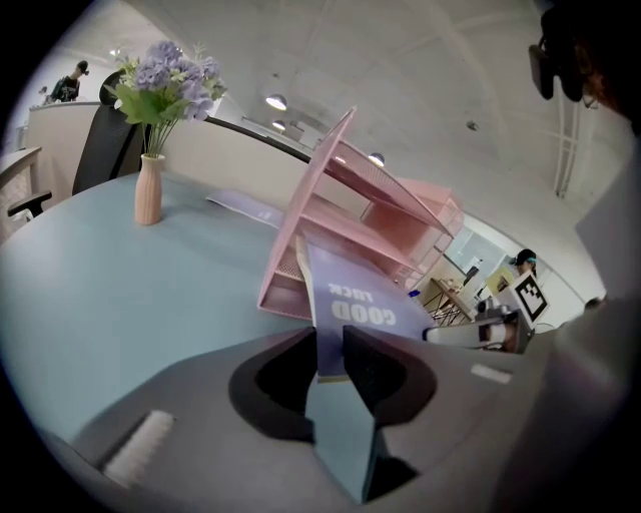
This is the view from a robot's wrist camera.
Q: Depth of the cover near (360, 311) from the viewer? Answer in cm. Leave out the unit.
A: 13.7
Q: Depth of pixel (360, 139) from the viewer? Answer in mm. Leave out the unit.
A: 4376
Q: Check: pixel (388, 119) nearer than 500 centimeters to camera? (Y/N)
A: Y
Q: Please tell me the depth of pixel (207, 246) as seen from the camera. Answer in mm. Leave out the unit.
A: 249
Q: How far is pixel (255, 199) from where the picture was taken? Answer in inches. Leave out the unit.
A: 22.6
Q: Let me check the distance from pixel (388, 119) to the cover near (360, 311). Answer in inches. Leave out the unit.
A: 186.5
